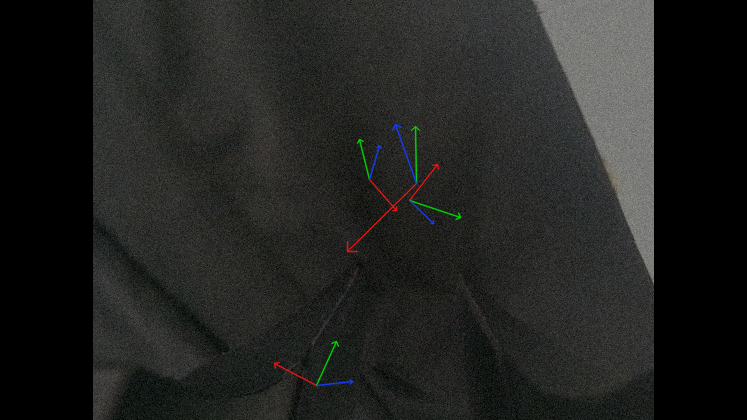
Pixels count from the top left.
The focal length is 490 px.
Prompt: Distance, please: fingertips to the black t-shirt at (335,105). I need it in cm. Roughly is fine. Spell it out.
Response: six centimetres

